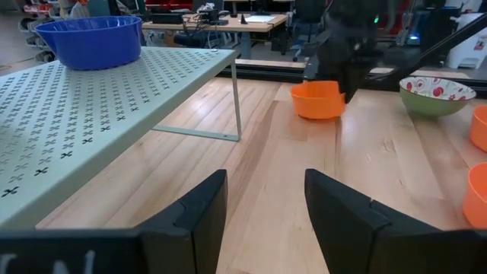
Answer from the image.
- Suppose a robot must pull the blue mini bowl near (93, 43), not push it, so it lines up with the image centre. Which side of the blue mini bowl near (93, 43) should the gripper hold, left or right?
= right
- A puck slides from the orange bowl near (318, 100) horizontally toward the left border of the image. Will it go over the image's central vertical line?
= yes
